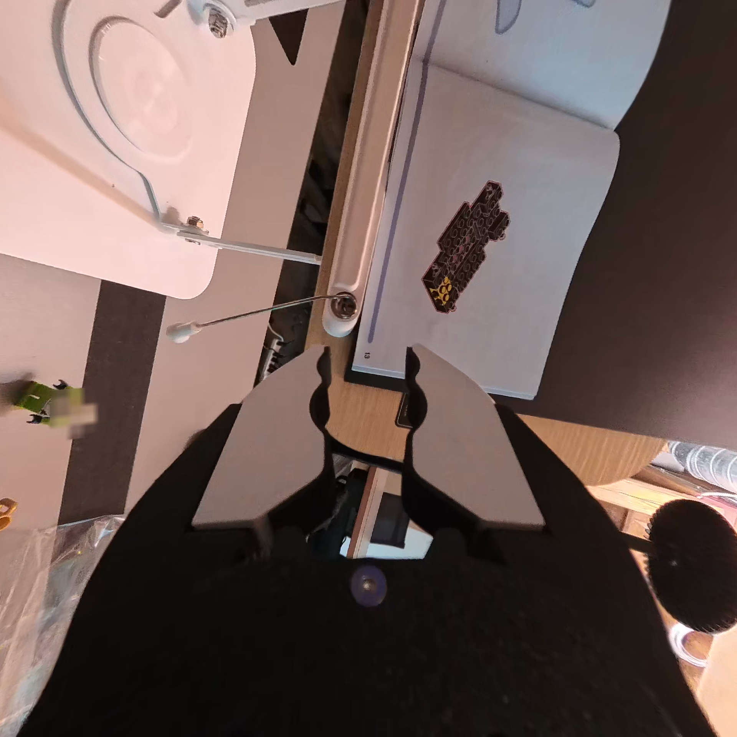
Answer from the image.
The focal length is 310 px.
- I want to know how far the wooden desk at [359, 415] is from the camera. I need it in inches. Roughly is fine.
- 6 in
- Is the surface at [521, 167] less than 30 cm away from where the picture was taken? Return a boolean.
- True
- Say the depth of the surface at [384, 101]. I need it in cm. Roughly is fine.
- 12 cm
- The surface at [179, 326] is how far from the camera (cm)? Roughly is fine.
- 15 cm
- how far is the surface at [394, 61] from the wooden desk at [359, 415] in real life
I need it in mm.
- 148 mm
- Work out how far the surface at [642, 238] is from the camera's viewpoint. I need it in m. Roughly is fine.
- 0.16 m
